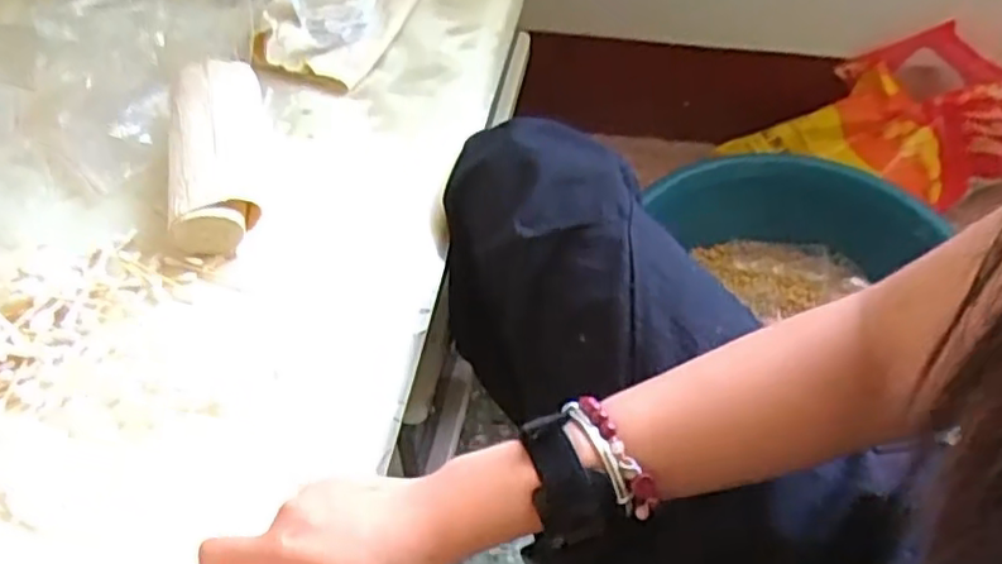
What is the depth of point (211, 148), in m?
0.54
